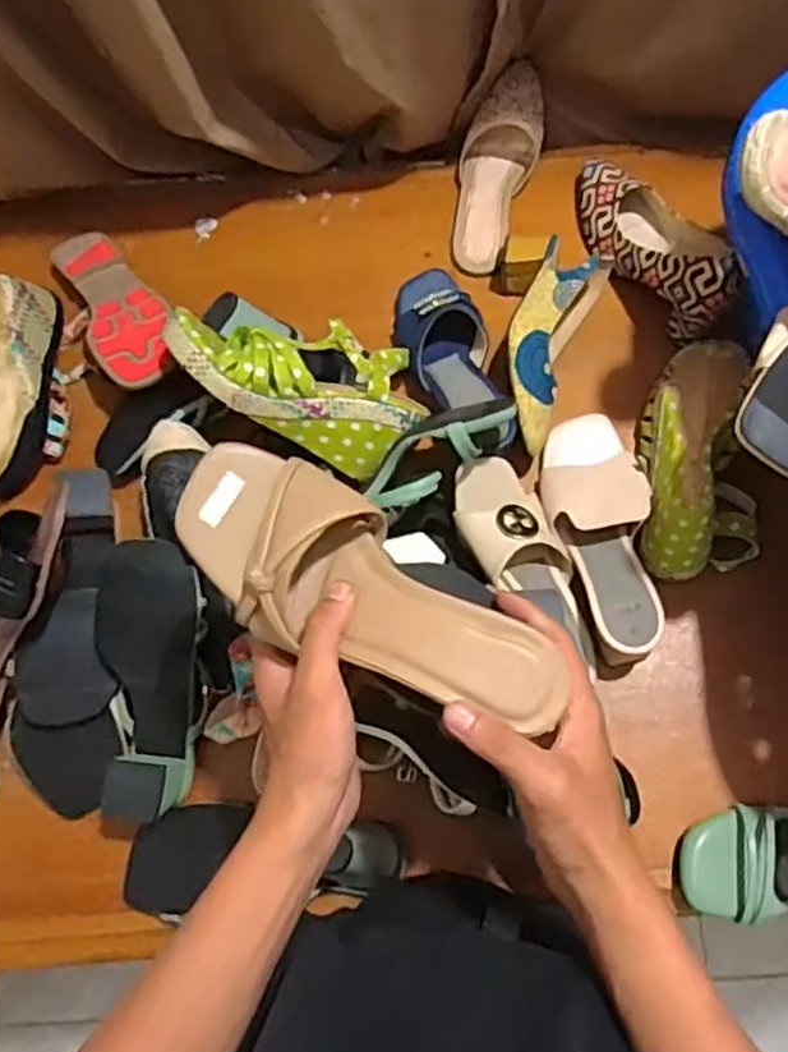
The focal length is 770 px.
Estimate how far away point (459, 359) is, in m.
0.720
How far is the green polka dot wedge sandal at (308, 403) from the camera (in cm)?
70.1
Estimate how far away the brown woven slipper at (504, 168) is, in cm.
82.6
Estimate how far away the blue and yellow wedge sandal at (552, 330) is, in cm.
75.1
